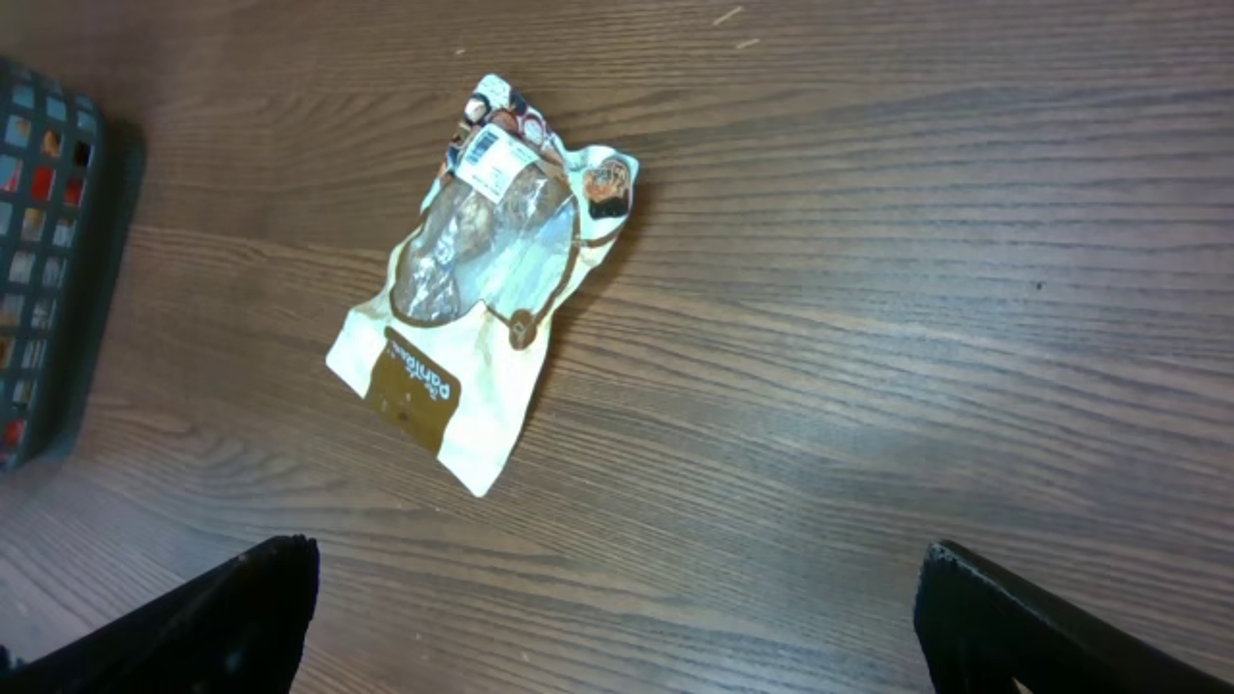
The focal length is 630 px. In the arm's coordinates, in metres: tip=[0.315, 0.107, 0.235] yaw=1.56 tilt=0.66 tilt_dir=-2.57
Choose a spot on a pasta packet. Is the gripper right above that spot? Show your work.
Pasta packet: at (438, 349)
Spot straight below the gripper: (801, 462)
Error right in the picture ≈ -0.217 m
Error up in the picture ≈ 0.064 m
Picture right, in the arm's axes = (cos(yaw), sin(yaw)) = (cos(1.56), sin(1.56)) = (0.011, 1.000)
Picture up, in the arm's axes = (-sin(yaw), cos(yaw)) = (-1.000, 0.011)
Move = error right · picture right + error up · picture up = -0.217 · (0.011, 1.000) + 0.064 · (-1.000, 0.011) = (-0.066, -0.216) m
New position = tip + move = (0.315, 0.107) + (-0.066, -0.216) = (0.249, -0.109) m
Length of the move = √((-0.066)² + (-0.216)²) = 0.226 m
Lined up (within 0.02 m)? 0.226 ≥ 0.02, so no
